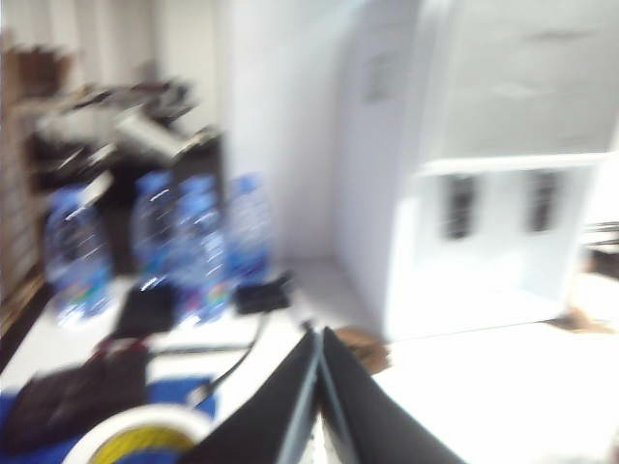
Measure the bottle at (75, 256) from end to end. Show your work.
Actual size ≈ 17.2 cm
Edge pixels: (59, 189), (90, 315)
Size in the image = √((90 − 59)² + (315 − 189)²) = 130 px
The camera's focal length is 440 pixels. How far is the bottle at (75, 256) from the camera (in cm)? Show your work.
Depth = focal length × actual size / size in the image = 440 × 17.2 / 130 = 58.2 cm
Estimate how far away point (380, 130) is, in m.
0.53
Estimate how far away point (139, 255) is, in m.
0.66
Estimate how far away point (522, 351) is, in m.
0.53
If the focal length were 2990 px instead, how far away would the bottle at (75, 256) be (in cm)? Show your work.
Depth = focal length × actual size / size in the image = 2990 × 17.2 / 130 = 395.6 cm
